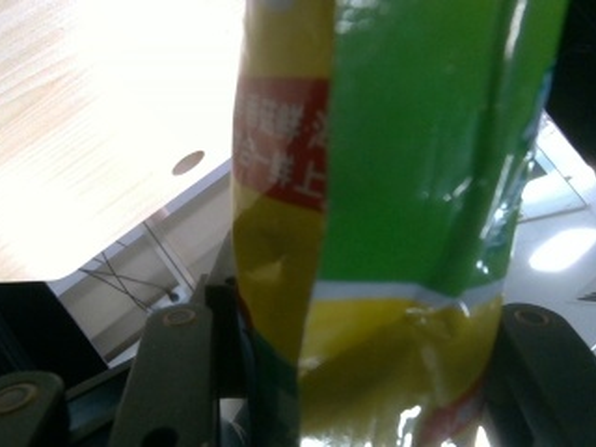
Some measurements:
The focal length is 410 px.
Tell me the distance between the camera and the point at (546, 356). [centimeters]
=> 6 centimeters
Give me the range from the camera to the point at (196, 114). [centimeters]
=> 48 centimeters
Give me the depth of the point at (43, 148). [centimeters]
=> 35 centimeters
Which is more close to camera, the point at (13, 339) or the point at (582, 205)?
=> the point at (13, 339)
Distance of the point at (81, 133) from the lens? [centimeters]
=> 37 centimeters
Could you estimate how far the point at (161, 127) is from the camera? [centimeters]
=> 46 centimeters
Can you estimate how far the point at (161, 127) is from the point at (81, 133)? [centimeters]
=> 10 centimeters
